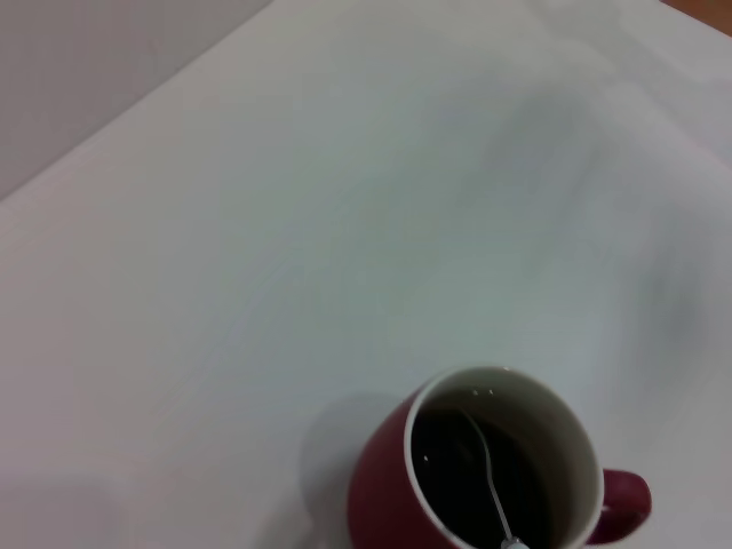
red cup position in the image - [389, 482]
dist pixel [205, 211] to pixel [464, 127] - 19.9 cm
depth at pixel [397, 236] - 42.4 cm
